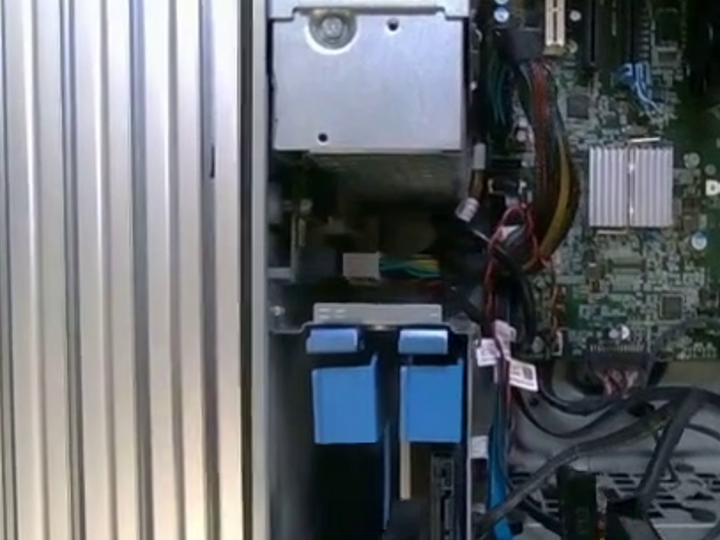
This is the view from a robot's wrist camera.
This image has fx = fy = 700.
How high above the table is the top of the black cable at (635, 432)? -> 138 millimeters.
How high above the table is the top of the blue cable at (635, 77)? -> 36 millimeters.
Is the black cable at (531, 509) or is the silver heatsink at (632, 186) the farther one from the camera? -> The silver heatsink.
